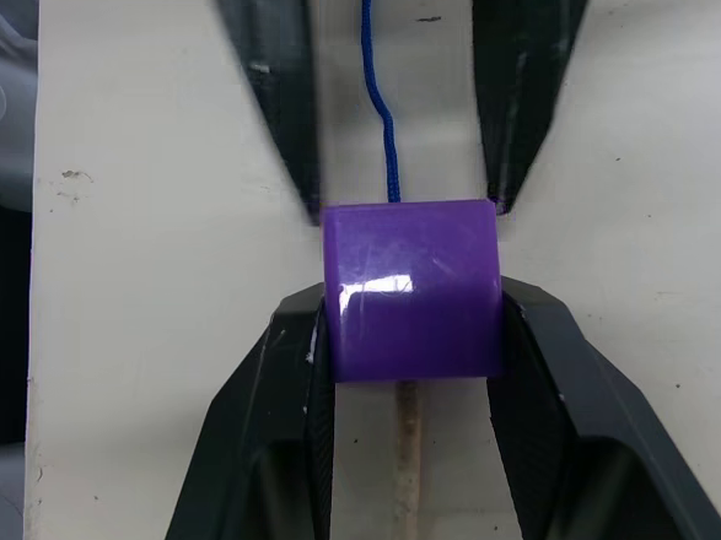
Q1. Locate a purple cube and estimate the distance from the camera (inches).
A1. x=413, y=290, 3.1 inches

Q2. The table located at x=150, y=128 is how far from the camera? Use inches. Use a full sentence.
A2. The camera's distance to the table located at x=150, y=128 comes out to 4.6 inches.

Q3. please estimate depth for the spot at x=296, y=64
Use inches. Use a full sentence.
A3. In camera coordinates, the spot at x=296, y=64 has a depth of 3.2 inches.

